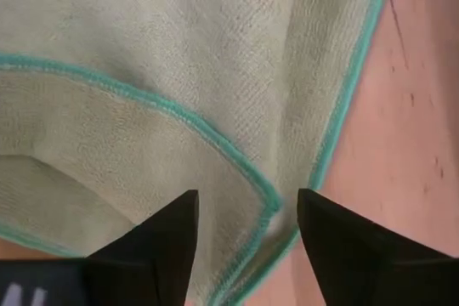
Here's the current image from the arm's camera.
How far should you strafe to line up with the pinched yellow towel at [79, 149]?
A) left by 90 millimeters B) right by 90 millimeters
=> A)
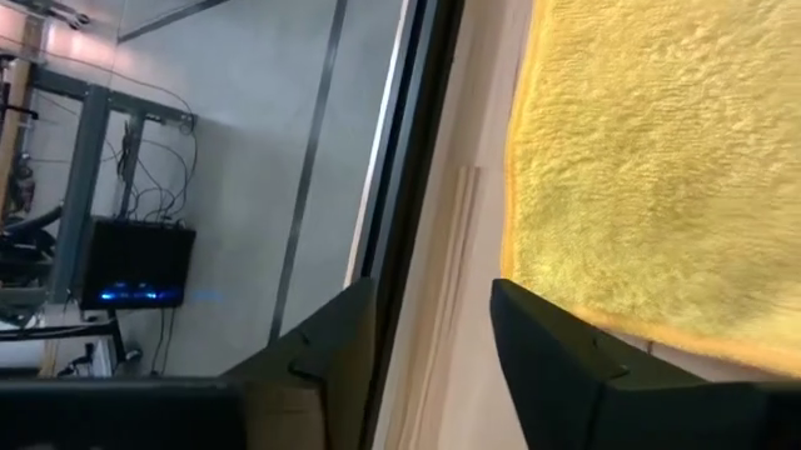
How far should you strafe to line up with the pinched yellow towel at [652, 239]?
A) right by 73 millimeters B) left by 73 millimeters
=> A)
